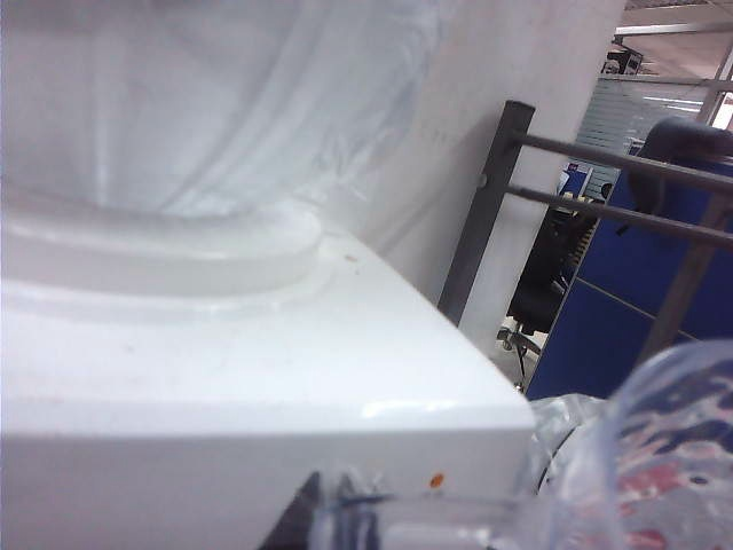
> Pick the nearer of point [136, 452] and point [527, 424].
point [136, 452]
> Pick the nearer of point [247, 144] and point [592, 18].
point [247, 144]
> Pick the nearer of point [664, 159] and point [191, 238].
point [191, 238]
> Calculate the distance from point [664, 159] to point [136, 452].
1567 mm
